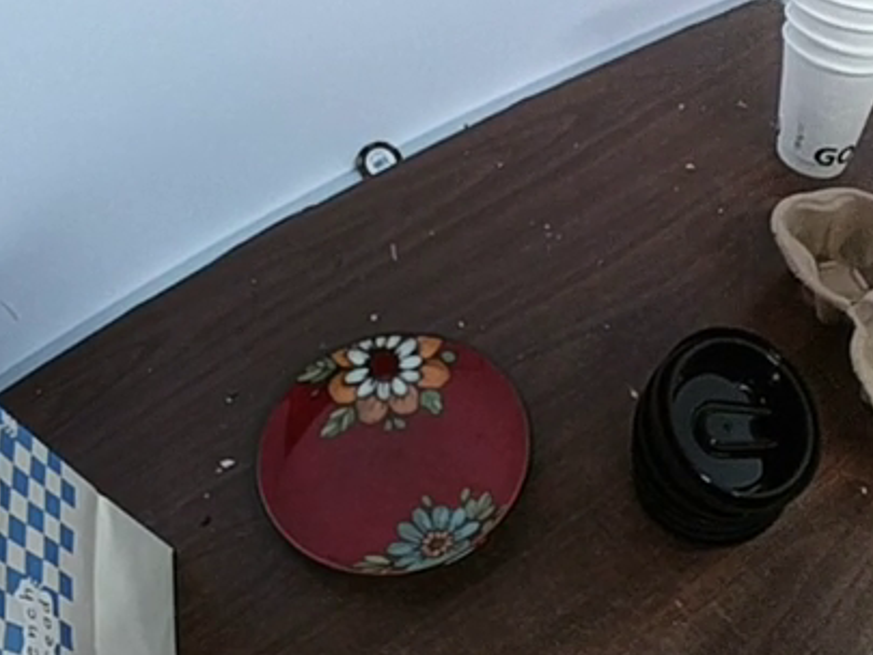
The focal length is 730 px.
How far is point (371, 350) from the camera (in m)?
0.452
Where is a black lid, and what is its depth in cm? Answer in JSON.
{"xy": [725, 431], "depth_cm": 31.6}
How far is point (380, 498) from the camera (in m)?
0.399
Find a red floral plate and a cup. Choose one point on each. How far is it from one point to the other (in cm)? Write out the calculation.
Red floral plate: at (395, 447), depth ~ 41.8 cm
Cup: at (830, 91), depth ~ 43.7 cm
Difference across the image ~ 39.5 cm
Depth difference = 43.7 - 41.8 = 1.9 cm
Total distance = sqrt(difference across the image**2 + depth difference**2) = sqrt(39.5**2 + 1.9**2) = 39.5 cm
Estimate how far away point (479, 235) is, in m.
0.520
